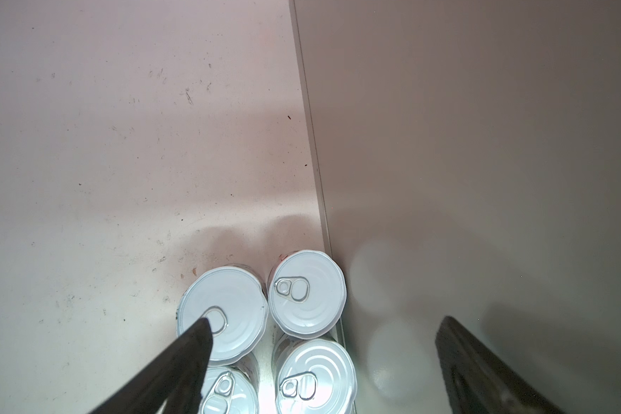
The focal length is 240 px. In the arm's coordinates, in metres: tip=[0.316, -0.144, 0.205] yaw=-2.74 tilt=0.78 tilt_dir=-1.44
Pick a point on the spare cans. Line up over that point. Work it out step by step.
Spare cans: pixel (307, 293)
Spot straight below the gripper: (284, 298)
Offset right in the picture ≈ 0.021 m
Offset up in the picture ≈ 0.004 m
Picture right, in the arm's axes = (cos(yaw), sin(yaw)) = (cos(-2.74), sin(-2.74)) = (-0.920, -0.391)
Picture up, in the arm's axes = (-sin(yaw), cos(yaw)) = (0.391, -0.920)
Move = offset right × picture right + offset up × picture up = 0.021 × (-0.920, -0.391) + 0.004 × (0.391, -0.920) = (-0.018, -0.012) m
Goal = tip + move = (0.316, -0.144) + (-0.018, -0.012) = (0.298, -0.156) m
Distance to move = √((-0.018)² + (-0.012)²) = 0.022 m
Lined up to begin with (within 0.02 m)? 0.022 ≥ 0.02, so no
